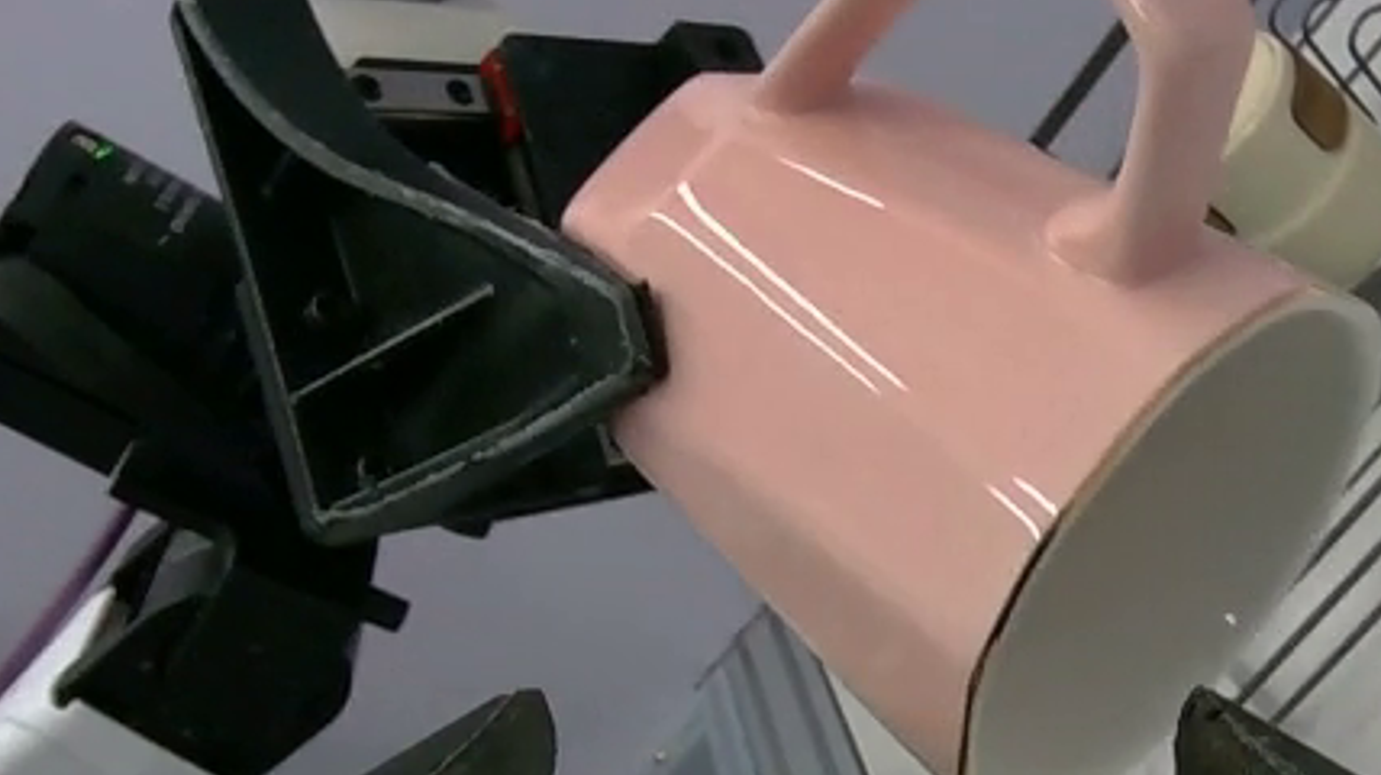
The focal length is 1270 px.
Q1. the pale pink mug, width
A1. About 10.7 cm

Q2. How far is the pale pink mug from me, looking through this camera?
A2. About 14.5 cm

